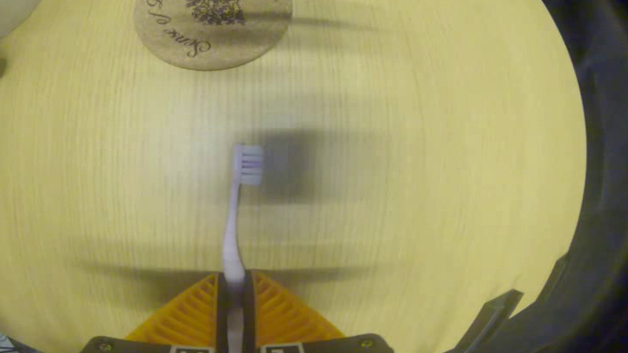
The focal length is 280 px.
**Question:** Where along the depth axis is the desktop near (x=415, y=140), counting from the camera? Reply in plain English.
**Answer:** The desktop near (x=415, y=140) lies at roughly 18.1 cm from the camera.

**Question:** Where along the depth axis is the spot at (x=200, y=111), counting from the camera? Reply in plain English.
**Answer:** The spot at (x=200, y=111) lies at roughly 14.8 cm from the camera.

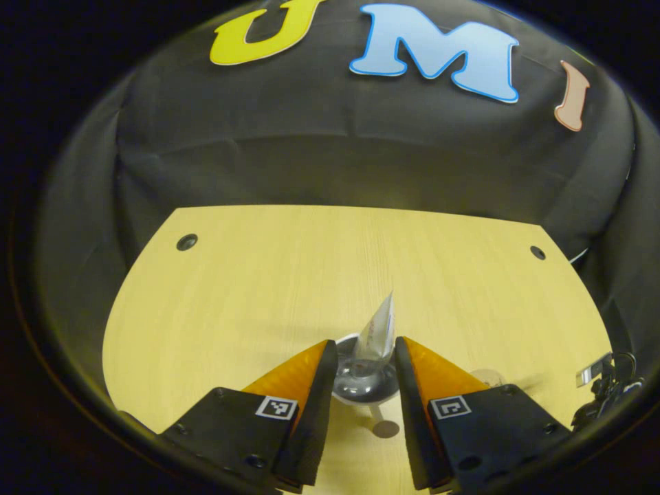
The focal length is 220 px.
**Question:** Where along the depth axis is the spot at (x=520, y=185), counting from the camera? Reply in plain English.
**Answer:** The spot at (x=520, y=185) lies at roughly 39.4 cm from the camera.

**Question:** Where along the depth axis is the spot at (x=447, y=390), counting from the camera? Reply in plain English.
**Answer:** The spot at (x=447, y=390) lies at roughly 6.9 cm from the camera.

